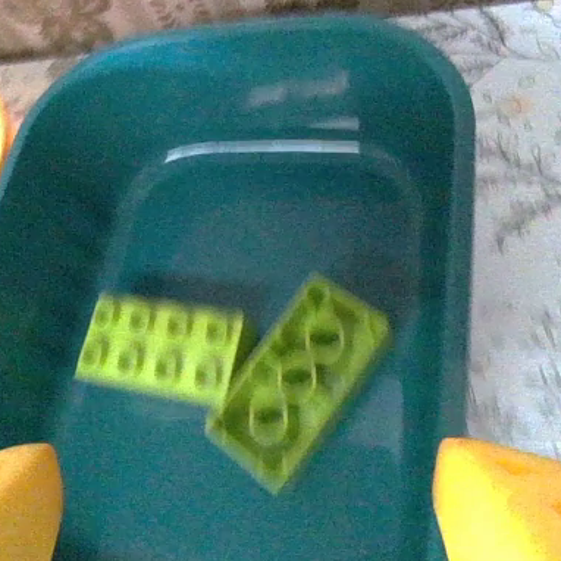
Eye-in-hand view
Input: Someone wants to drag the lime green oblong brick @ [290, 391] to the dark teal tray @ [204, 165]. Do they drag it right or left in the picture? Answer in JSON.
Output: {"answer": "left"}
Input: Would the lime green oblong brick @ [290, 391] be too wide for fingers opened to 2 cm? Answer in JSON.
Output: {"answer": true}
Input: Does the dark teal tray @ [204, 165] need to move down or up in the image so that it reaches the lime green oblong brick @ [290, 391]? Answer in JSON.
Output: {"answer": "down"}
